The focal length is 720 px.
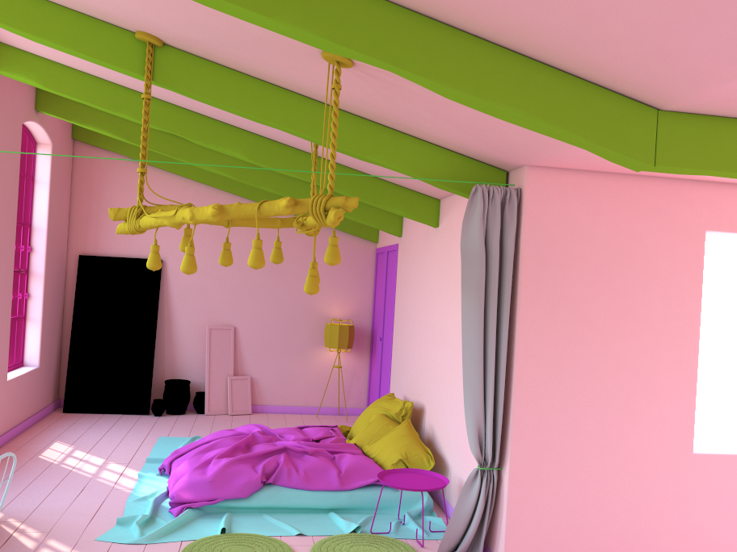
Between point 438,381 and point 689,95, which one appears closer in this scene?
point 689,95

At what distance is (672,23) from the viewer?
8.53ft

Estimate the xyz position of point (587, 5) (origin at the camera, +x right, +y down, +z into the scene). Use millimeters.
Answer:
(814, -1006, 2670)

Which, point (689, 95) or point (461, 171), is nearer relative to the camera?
point (689, 95)

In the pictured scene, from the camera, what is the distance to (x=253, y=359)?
10.7m

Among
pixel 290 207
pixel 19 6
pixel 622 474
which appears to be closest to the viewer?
pixel 290 207

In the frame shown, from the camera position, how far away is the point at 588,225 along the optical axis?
5.12m

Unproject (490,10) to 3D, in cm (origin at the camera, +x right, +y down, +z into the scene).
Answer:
(50, -109, 296)

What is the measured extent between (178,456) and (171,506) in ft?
3.46

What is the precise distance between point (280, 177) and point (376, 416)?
3.26 m

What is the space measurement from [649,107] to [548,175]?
5.62ft

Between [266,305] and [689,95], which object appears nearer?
[689,95]

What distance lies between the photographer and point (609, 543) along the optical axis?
5.15 m

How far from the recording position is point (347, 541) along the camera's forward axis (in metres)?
5.53

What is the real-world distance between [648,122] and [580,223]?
1794 millimetres

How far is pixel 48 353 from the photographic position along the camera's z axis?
31.6 feet

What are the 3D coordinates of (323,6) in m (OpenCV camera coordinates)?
(-0.19, -1.17, 3.12)

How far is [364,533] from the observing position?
572 cm

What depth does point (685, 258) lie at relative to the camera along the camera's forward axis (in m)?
5.25

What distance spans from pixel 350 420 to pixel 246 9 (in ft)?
26.8

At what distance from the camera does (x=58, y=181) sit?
31.6 ft

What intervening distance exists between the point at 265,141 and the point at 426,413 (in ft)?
10.5

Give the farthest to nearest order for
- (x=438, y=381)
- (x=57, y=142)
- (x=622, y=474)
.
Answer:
1. (x=57, y=142)
2. (x=438, y=381)
3. (x=622, y=474)
